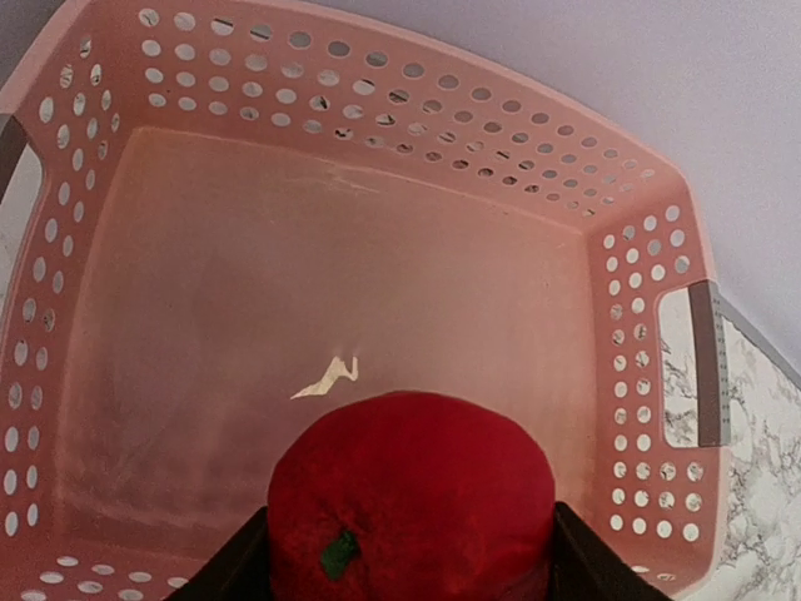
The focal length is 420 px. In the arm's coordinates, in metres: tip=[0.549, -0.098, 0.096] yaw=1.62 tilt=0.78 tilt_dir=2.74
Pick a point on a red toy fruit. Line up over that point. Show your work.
Red toy fruit: pixel (413, 495)
Spot straight below the gripper: (412, 528)
Gap right in the image ≈ -0.010 m
Gap up in the image ≈ 0.014 m
Image right, in the arm's axes = (cos(yaw), sin(yaw)) = (cos(1.62), sin(1.62)) = (-0.049, 0.999)
Image up, in the arm's axes = (-sin(yaw), cos(yaw)) = (-0.999, -0.049)
Move = gap right × image right + gap up × image up = -0.010 × (-0.049, 0.999) + 0.014 × (-0.999, -0.049) = (-0.013, -0.011) m
Goal = tip + move = (0.549, -0.098) + (-0.013, -0.011) = (0.536, -0.109) m
Distance to move = √((-0.013)² + (-0.011)²) = 0.017 m
Already lined up (within 0.02 m)? 0.017 < 0.02, so yes
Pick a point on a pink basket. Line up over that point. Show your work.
Pink basket: pixel (288, 187)
Spot straight below the gripper: (412, 528)
Gap right in the image ≈ -0.028 m
Gap up in the image ≈ 0.133 m
Image right, in the arm's axes = (cos(yaw), sin(yaw)) = (cos(1.62), sin(1.62)) = (-0.049, 0.999)
Image up, in the arm's axes = (-sin(yaw), cos(yaw)) = (-0.999, -0.049)
Move = gap right × image right + gap up × image up = -0.028 × (-0.049, 0.999) + 0.133 × (-0.999, -0.049) = (-0.131, -0.034) m
Goal = tip + move = (0.549, -0.098) + (-0.131, -0.034) = (0.418, -0.132) m
Distance to move = √((-0.131)² + (-0.034)²) = 0.135 m
Already lined up (within 0.02 m)? 0.135 ≥ 0.02, so no
